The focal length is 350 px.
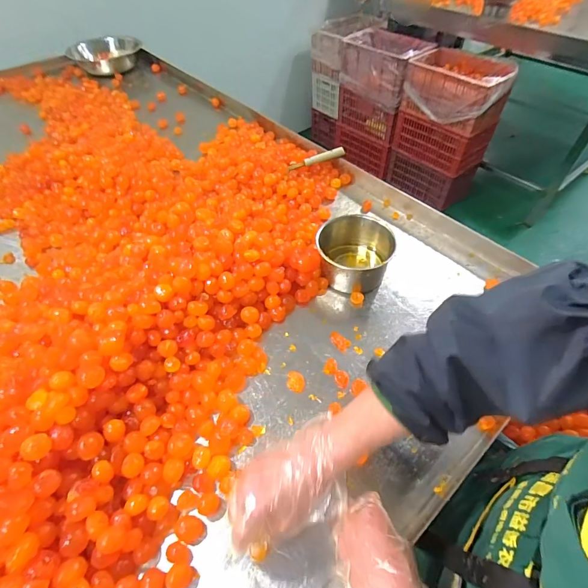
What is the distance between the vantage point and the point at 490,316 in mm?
305

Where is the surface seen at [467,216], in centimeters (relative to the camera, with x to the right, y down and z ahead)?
(104.0, -46.7, 207.4)

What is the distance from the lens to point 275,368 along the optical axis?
1.924 ft

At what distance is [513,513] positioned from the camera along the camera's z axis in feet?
1.159

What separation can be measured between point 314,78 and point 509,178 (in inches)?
54.33

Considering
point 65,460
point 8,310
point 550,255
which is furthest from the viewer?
point 550,255

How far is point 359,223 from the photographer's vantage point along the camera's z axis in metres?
0.732

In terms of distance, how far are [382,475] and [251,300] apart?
1.141ft

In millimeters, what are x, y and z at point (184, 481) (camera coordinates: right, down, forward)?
(-152, 262, 483)

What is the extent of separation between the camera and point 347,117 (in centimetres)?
225.5

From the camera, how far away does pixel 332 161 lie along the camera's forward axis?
913 millimetres

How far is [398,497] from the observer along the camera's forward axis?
0.466m

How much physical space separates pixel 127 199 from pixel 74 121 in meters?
0.487

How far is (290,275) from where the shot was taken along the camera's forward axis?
0.671 meters

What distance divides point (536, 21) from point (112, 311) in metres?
2.254

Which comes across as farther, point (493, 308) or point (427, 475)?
point (427, 475)

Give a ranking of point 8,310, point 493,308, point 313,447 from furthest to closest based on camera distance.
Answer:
point 8,310
point 313,447
point 493,308

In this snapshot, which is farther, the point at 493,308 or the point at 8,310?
the point at 8,310

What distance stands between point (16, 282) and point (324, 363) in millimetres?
640

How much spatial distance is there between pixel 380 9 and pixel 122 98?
1644 millimetres

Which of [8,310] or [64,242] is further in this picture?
[64,242]

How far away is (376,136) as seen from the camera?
2.199 m

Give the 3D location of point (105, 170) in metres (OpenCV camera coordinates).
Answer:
(-0.447, -0.293, 0.820)
